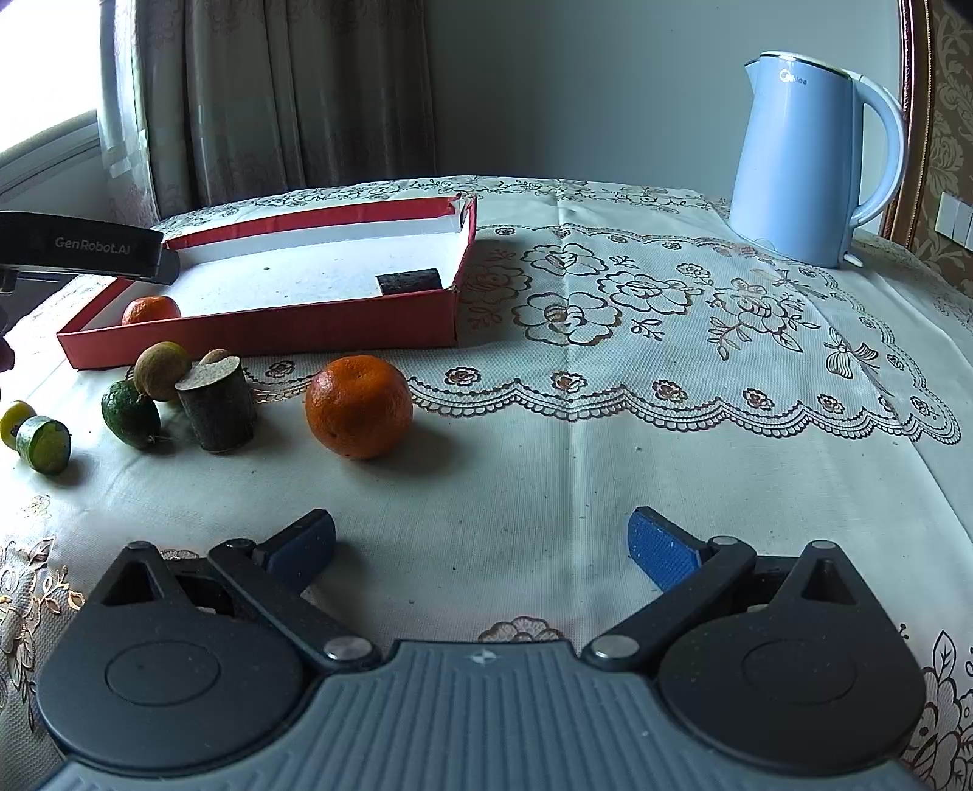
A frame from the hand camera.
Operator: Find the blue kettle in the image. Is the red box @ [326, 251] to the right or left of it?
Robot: left
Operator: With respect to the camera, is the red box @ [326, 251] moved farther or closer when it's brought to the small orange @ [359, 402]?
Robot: closer
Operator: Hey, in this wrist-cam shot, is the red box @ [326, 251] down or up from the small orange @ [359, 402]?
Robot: up
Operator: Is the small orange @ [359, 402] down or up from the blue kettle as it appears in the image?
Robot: down
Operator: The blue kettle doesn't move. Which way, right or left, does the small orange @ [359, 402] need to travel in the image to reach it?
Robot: right
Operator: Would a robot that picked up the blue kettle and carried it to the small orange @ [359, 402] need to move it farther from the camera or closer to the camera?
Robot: closer
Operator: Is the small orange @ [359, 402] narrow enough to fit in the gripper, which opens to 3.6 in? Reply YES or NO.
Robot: YES
